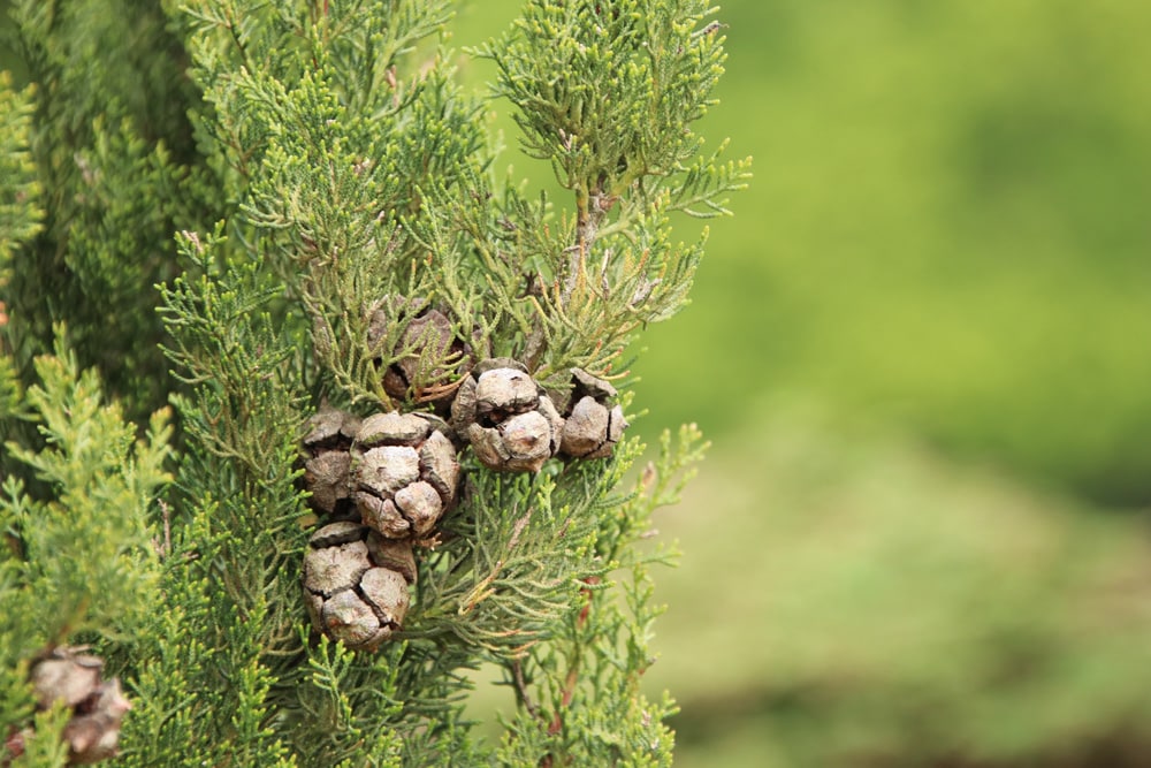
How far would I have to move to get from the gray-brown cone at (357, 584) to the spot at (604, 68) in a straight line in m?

The distance of the gray-brown cone at (357, 584) from the spot at (604, 68) is about 0.136 m.

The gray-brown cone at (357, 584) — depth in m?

The distance from the camera to the gray-brown cone at (357, 584) is 0.419 m.

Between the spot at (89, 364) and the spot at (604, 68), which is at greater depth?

Seen from the camera, of the spot at (89, 364) and the spot at (604, 68) the further one is the spot at (89, 364).

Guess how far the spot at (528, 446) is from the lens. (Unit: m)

The scene depth at the spot at (528, 446) is 0.414 m.

